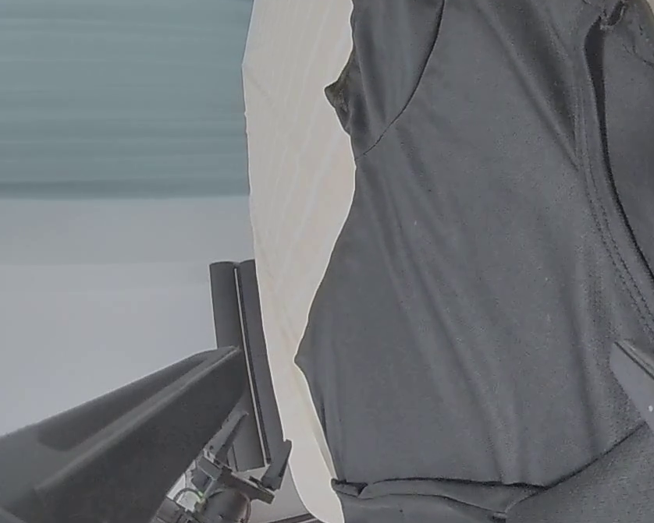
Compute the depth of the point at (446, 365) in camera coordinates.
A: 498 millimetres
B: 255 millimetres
B

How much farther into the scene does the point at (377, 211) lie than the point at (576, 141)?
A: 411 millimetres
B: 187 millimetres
B

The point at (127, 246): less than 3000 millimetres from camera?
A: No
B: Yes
B

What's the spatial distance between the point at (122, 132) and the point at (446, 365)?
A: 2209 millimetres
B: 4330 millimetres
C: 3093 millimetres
A

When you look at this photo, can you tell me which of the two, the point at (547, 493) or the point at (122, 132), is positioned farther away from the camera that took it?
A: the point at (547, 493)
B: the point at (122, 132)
B

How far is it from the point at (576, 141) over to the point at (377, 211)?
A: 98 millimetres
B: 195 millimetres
B

